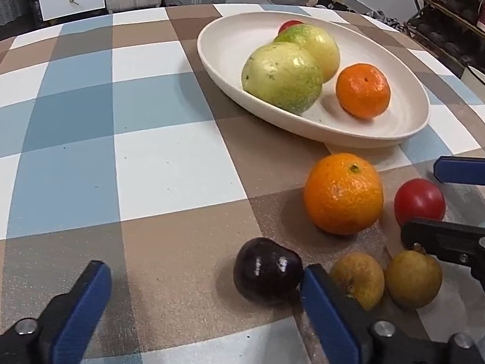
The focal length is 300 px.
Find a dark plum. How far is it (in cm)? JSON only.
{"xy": [267, 270], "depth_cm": 10.7}
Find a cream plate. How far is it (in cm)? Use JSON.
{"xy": [227, 42], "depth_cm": 24.3}
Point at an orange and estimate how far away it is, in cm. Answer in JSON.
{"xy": [344, 193], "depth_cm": 12.1}
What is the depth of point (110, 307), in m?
0.116
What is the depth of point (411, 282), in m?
0.101
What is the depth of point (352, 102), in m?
0.185
